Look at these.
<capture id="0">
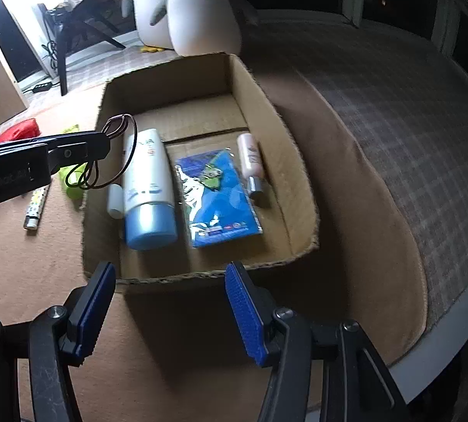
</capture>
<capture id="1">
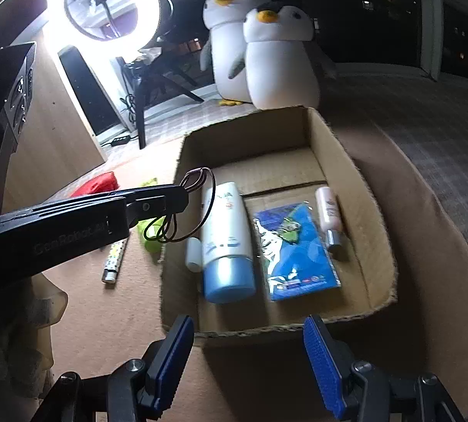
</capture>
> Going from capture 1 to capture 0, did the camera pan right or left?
right
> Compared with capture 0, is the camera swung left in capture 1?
yes
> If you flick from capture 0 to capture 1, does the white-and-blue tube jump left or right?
right
